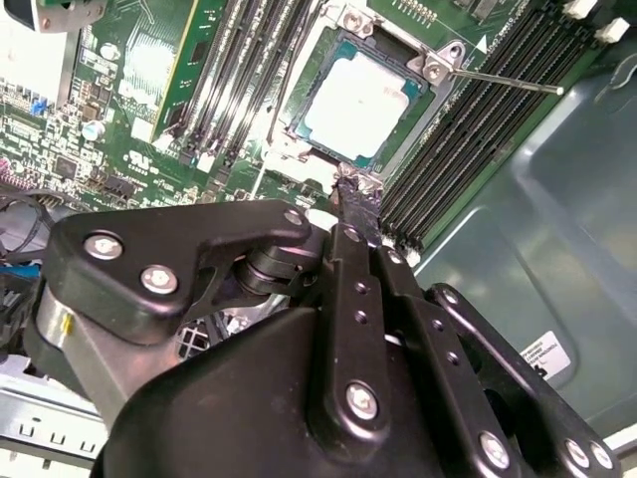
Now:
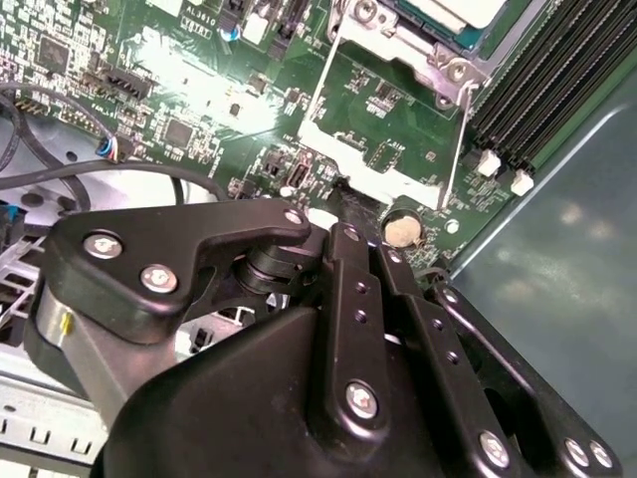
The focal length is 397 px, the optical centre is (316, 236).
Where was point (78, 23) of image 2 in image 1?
[83, 148]
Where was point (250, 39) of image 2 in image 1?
[202, 169]
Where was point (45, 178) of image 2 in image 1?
hidden
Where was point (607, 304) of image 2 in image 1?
hidden
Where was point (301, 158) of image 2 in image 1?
hidden
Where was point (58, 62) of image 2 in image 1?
[69, 172]
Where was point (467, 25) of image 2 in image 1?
[359, 155]
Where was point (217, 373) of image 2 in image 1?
on the gripper
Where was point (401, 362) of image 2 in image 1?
on the gripper
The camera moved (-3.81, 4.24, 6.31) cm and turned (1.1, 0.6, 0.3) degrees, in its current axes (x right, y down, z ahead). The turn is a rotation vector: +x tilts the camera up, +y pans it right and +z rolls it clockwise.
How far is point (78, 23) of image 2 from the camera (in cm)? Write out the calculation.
In image 1: (83, 148)
Lens distortion: small
Corrected for the turn = (83, 148) rotated by (-1.1, -0.6, -0.3) degrees = (78, 157)
Disparity in y = 157 - 23 = 134 px
Pixels from centre = 157 - 236 = -79 px
Depth = (focal length * move down - pixels from centre * move ahead) / disparity = (397 * 4.24 - (-79) * 6.31) / 134 = (1683.28 - (-498.49)) / 134 = 2181.77 / 134 = 16.3 cm
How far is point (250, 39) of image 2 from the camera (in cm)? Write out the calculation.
In image 1: (202, 169)
Lens distortion: small
Corrected for the turn = (202, 169) rotated by (-1.1, -0.6, -0.3) degrees = (198, 177)
Disparity in y = 177 - 39 = 138 px
Pixels from centre = 177 - 236 = -59 px
Depth = (focal length * move down - pixels from centre * move ahead) / disparity = (397 * 4.24 - (-59) * 6.31) / 138 = (1683.28 - (-372.29)) / 138 = 2055.57 / 138 = 14.9 cm
